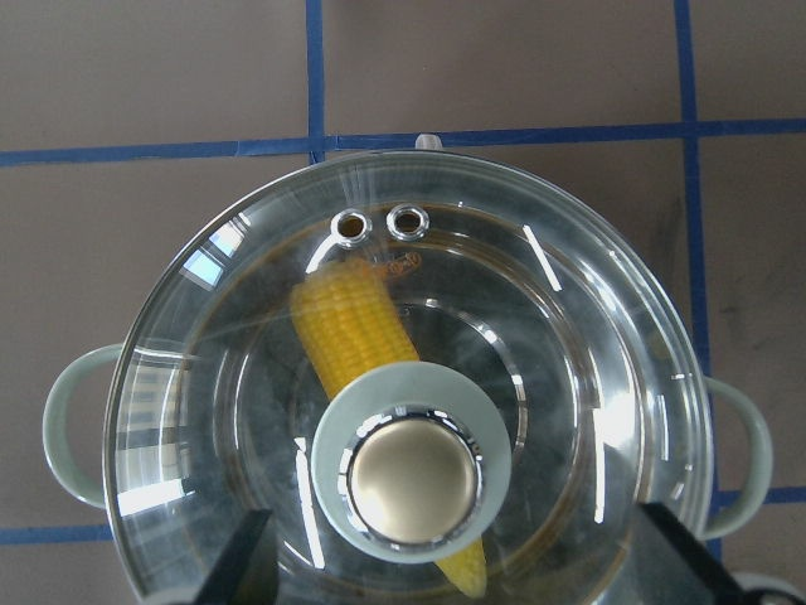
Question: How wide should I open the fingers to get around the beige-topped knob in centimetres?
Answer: around 3.5 cm

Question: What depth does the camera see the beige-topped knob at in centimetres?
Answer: around 16.6 cm

